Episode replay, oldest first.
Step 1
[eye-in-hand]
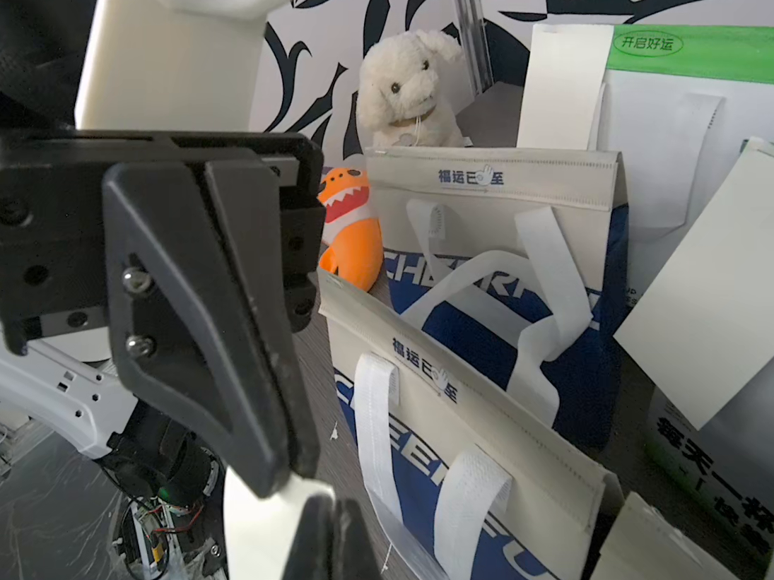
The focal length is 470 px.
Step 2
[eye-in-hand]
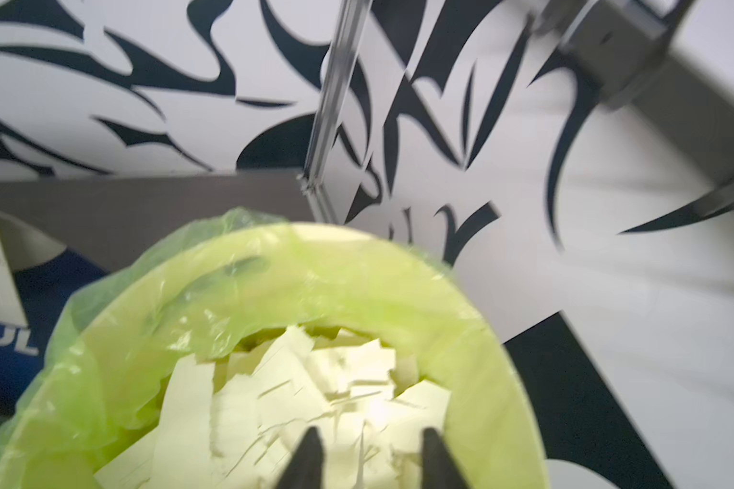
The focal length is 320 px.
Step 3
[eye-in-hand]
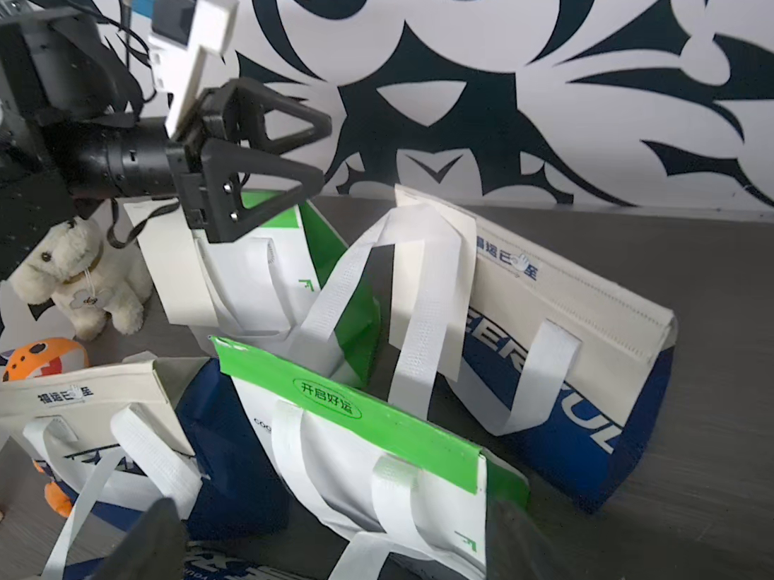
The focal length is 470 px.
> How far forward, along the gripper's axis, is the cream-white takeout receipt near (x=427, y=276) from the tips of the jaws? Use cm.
22.3
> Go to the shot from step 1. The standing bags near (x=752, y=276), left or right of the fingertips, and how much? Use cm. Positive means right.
20.7
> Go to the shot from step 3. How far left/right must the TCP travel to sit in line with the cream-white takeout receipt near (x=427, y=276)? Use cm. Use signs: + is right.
5.3
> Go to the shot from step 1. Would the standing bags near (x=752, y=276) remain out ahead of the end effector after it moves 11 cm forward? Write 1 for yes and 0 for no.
1
